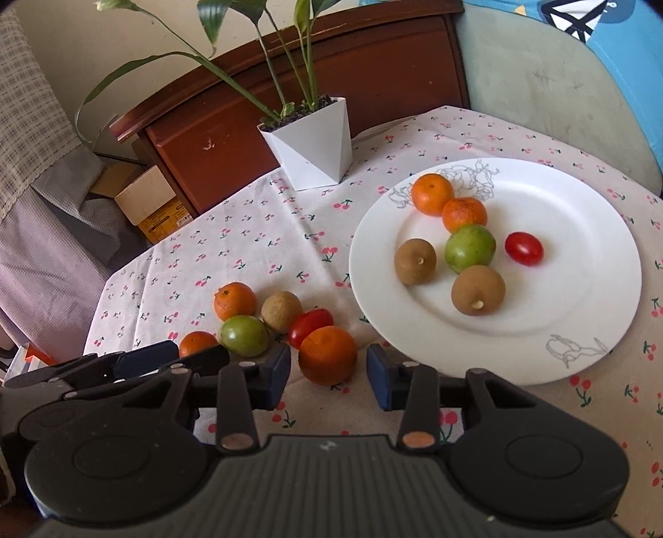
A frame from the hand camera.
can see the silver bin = no
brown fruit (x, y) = x=282, y=311
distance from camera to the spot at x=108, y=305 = 32.2 centimeters
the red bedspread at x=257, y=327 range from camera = not in frame
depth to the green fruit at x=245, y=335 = 18.5 centimeters
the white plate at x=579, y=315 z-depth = 12.5 centimeters
